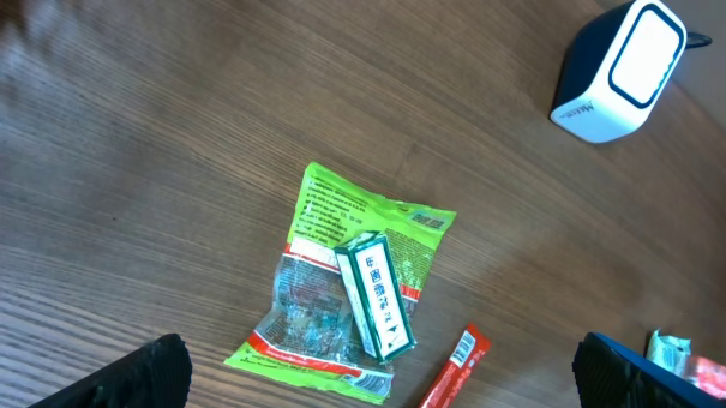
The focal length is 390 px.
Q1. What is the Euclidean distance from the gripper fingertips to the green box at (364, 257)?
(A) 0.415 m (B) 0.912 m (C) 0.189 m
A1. (C)

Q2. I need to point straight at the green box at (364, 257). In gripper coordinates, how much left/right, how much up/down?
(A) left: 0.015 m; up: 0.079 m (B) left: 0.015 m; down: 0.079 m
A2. (B)

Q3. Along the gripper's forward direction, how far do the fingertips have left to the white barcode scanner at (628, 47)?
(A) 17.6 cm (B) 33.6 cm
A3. (B)

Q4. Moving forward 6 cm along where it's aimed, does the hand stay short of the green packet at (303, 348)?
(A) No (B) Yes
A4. (B)

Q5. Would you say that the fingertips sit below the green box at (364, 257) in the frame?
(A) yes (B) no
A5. (A)

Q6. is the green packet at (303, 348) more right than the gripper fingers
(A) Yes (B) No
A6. (B)

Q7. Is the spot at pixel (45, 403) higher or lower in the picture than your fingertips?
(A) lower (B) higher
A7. (A)

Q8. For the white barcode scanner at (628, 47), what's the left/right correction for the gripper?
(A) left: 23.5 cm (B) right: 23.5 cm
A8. (B)

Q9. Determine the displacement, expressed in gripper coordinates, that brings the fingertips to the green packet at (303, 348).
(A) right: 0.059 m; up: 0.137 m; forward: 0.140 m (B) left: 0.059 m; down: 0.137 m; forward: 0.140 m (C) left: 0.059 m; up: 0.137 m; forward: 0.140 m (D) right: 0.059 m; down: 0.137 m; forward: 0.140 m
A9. (B)

